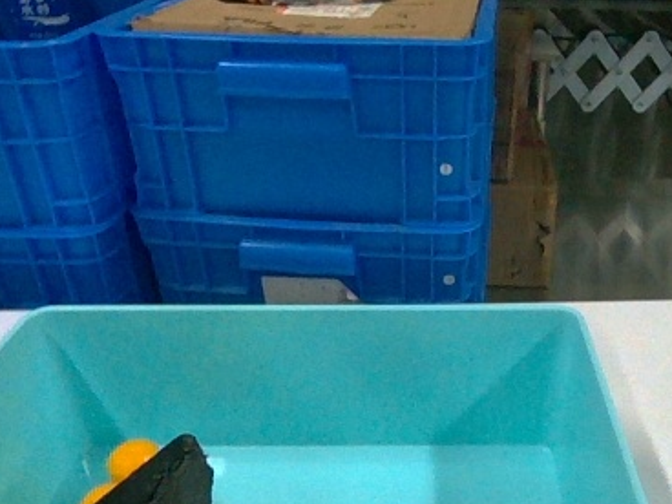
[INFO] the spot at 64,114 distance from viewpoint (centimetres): 62.3
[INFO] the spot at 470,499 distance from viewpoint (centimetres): 41.1
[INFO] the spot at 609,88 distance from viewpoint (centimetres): 143.6
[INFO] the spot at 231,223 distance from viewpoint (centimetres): 67.1
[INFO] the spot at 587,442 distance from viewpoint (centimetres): 35.7
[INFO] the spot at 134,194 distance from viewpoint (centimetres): 70.6
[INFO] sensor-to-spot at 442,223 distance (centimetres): 63.8
